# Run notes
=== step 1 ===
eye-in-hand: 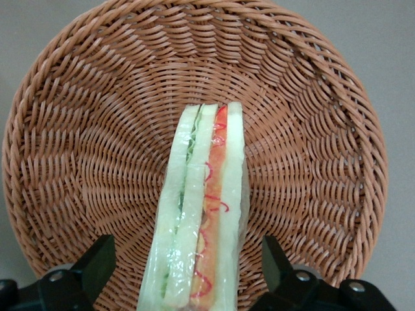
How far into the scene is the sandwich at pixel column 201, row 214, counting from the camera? 14.3 cm
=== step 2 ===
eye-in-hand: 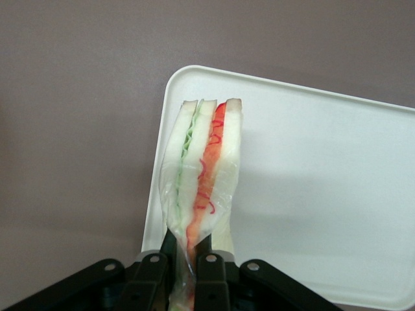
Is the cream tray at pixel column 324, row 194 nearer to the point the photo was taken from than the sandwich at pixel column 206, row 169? No
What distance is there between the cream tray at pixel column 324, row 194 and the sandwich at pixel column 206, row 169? 23.3 cm
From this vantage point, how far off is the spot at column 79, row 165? 30.5 cm
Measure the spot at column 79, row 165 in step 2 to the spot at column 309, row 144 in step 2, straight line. 28.4 cm
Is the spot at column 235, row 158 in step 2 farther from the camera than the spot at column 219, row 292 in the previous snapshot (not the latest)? Yes
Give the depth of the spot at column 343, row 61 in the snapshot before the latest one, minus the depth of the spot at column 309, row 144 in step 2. -15.1 cm
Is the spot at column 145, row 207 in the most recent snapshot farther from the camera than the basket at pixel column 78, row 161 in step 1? Yes
